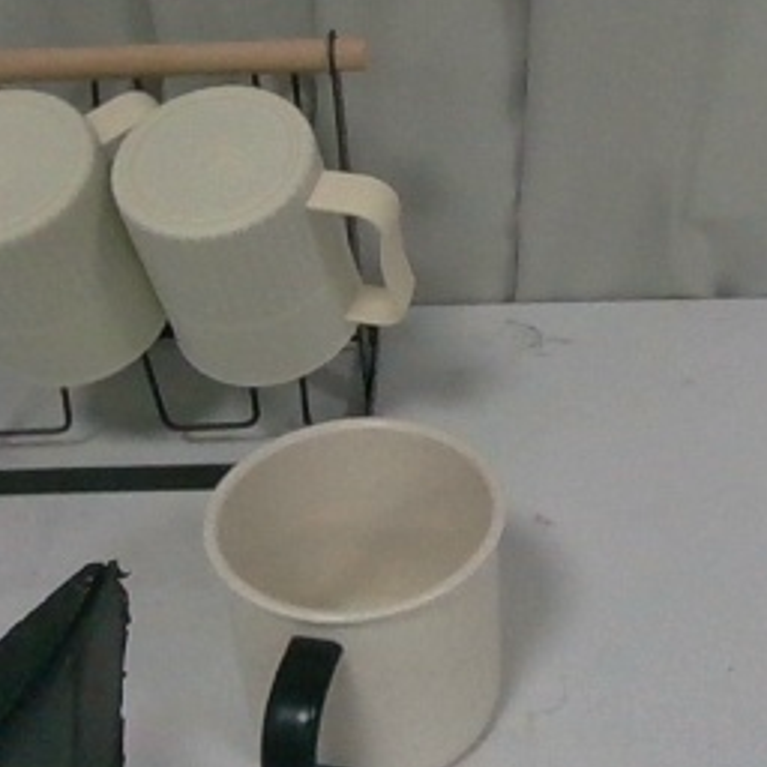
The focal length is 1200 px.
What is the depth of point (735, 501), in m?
0.502
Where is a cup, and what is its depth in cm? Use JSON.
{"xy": [238, 214], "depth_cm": 41.7}
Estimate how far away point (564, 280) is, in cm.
62.6
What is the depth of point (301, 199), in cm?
42.5
